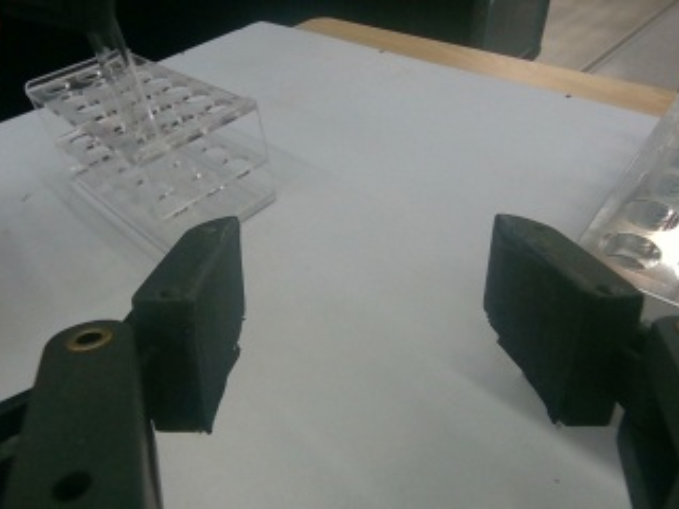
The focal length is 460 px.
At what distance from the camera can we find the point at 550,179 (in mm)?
311

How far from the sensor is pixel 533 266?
0.279 ft

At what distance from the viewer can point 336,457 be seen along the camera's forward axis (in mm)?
187

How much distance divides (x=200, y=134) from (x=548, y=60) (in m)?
2.247

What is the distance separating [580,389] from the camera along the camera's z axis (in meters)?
0.077

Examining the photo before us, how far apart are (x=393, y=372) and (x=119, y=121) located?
207mm

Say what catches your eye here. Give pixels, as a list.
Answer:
- clear rack (153, 132)

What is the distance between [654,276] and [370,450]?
12.1 cm

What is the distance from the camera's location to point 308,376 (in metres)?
0.215

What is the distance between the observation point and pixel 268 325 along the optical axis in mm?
238

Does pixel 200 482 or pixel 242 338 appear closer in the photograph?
pixel 200 482

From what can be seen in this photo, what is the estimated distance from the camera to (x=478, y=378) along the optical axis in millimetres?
208

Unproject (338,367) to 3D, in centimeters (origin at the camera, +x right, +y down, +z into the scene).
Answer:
(-0.1, 5.3, 21.7)

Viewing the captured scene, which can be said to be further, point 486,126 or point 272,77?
point 272,77

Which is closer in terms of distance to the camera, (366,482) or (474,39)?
(366,482)

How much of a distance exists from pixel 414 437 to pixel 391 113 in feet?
0.926

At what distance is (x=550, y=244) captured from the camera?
8.6 centimetres

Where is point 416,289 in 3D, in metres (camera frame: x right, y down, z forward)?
(0.042, 0.019, 0.249)
